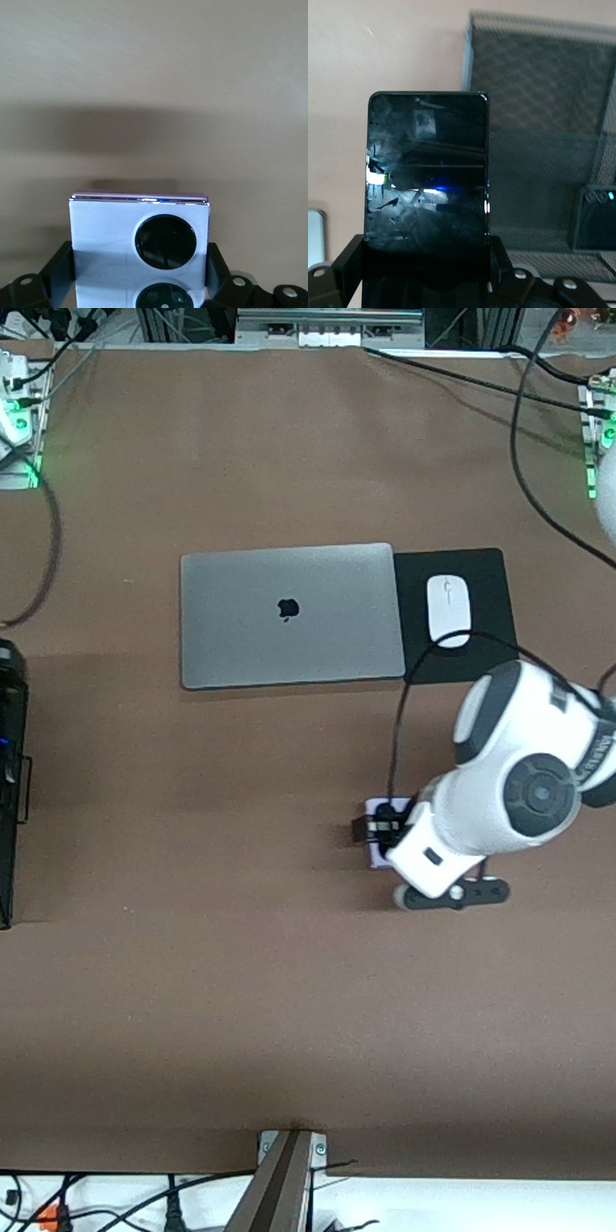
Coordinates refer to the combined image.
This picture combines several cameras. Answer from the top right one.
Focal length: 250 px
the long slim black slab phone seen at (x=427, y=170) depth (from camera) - 142 mm
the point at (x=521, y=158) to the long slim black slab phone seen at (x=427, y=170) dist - 304 mm
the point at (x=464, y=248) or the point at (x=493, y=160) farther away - The point at (x=493, y=160)
